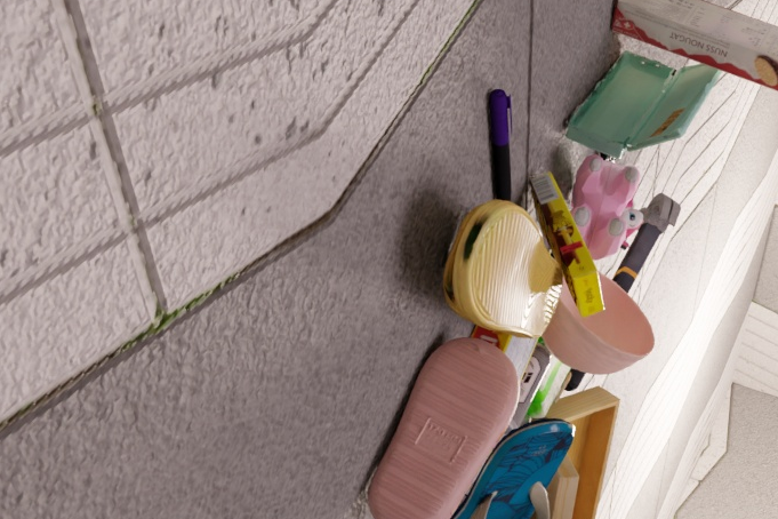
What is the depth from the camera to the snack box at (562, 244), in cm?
103.8
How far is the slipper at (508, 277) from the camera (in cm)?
92.7
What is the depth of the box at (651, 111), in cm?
114.6
